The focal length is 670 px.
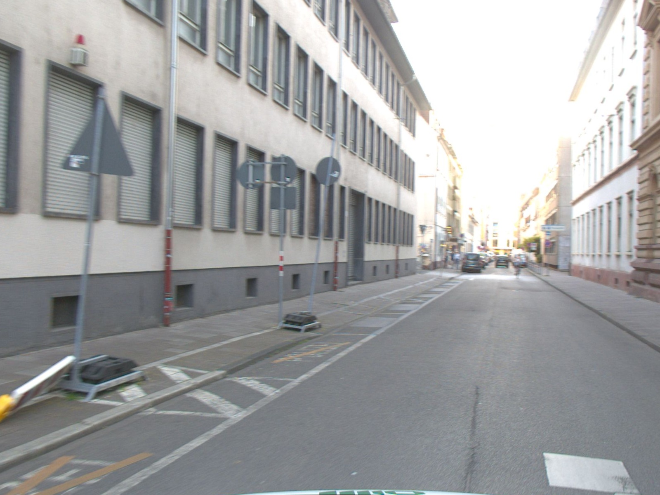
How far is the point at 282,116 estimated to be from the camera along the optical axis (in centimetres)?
1869

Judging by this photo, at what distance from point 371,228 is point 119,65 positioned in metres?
21.5

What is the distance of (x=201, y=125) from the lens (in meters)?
13.8

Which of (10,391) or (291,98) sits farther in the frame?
(291,98)

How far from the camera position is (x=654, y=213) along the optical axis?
82.8 feet

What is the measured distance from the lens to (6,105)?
8.60 meters

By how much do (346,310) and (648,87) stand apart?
676 inches

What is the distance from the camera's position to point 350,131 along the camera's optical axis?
26781 millimetres

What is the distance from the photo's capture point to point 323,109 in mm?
22846

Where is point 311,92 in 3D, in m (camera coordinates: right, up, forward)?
(-0.58, 4.75, 21.35)

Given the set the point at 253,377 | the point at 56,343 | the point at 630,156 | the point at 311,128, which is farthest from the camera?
the point at 630,156

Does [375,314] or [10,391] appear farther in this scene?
[375,314]

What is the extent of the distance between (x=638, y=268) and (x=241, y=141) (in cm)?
1814

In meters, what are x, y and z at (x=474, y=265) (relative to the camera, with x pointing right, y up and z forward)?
(13.56, -1.64, 62.29)

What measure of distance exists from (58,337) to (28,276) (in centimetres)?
104

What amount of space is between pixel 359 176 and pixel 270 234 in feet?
37.3

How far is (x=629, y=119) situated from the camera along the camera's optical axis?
99.9 ft

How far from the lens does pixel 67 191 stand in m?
9.80

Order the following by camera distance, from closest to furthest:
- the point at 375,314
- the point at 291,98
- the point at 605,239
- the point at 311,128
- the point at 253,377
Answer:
the point at 253,377 < the point at 375,314 < the point at 291,98 < the point at 311,128 < the point at 605,239

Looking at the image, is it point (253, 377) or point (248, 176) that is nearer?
point (253, 377)

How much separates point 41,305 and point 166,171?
3.95 m

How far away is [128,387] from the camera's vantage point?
7170mm

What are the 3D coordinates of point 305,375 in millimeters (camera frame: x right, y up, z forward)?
(-304, -1512, 8233)
